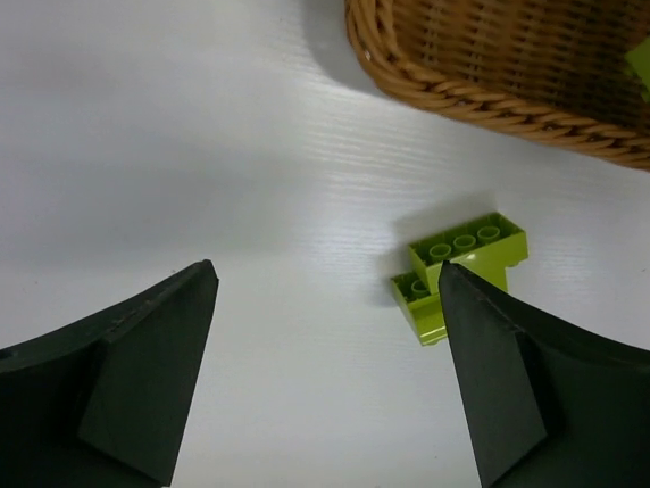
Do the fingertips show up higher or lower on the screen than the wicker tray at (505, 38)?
lower

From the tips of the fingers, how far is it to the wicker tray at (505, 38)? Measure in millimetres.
~169 mm

